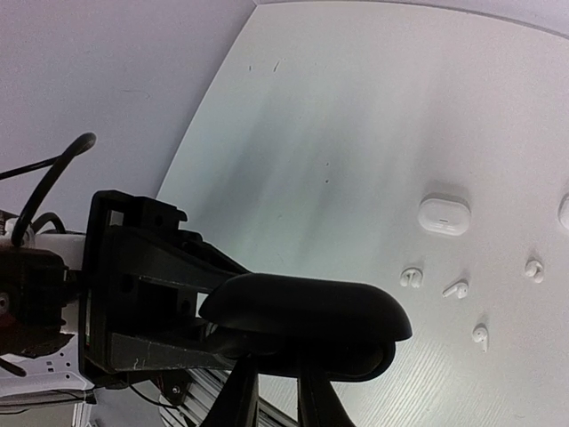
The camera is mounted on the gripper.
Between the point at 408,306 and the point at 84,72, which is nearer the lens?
the point at 408,306
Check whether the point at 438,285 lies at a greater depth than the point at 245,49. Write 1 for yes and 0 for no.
0
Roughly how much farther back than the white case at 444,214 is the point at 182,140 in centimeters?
around 28 centimetres
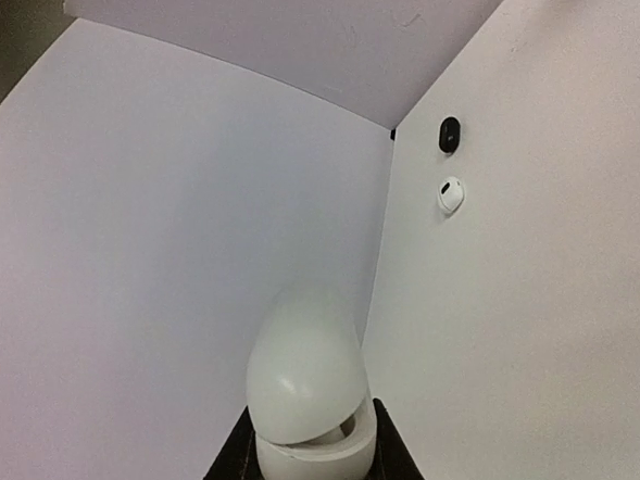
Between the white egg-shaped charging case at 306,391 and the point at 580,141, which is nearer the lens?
the white egg-shaped charging case at 306,391
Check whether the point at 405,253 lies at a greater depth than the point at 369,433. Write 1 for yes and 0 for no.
1
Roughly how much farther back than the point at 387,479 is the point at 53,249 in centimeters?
around 46 centimetres
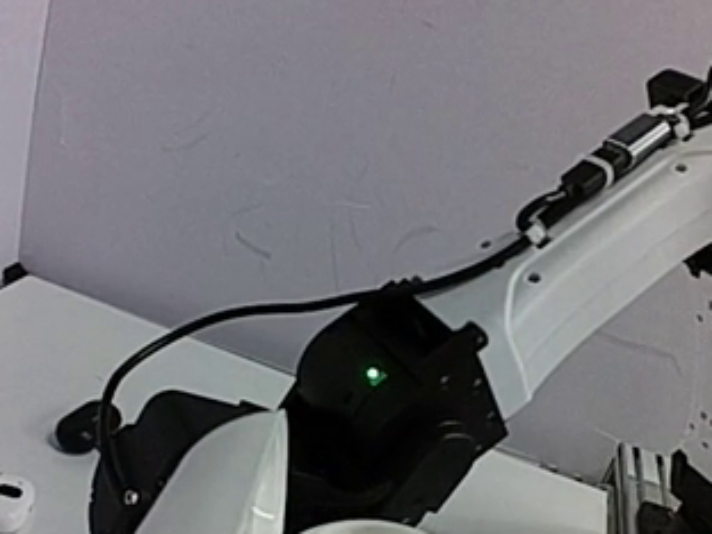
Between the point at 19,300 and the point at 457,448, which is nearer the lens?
the point at 457,448
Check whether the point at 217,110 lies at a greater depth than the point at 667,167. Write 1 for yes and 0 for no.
1
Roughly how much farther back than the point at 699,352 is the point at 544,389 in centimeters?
around 31 centimetres
